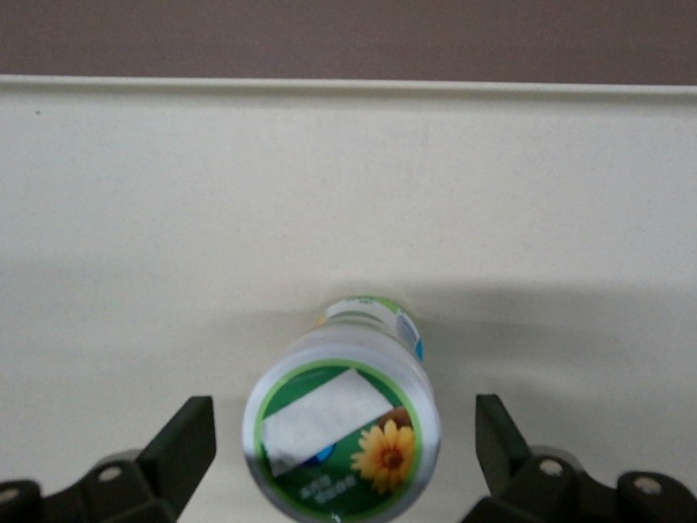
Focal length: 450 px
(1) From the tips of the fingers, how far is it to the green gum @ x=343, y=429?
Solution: Approximately 38 mm.
